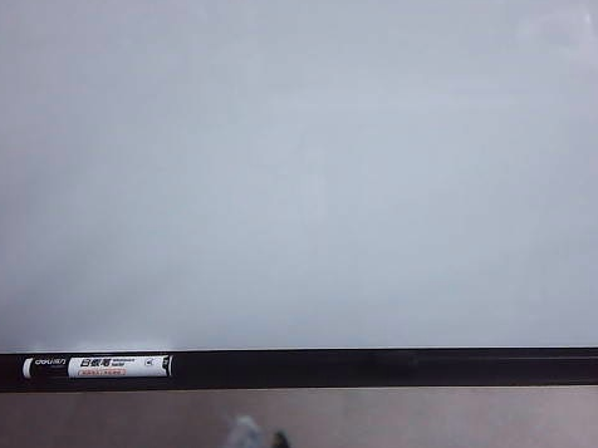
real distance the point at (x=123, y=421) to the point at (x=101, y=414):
17 mm
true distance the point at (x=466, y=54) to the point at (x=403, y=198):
103 mm
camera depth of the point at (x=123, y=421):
413 mm
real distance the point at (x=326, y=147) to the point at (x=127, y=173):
137 mm
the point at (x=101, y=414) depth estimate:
415 mm
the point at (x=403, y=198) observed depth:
397 mm
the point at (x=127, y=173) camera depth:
395 mm
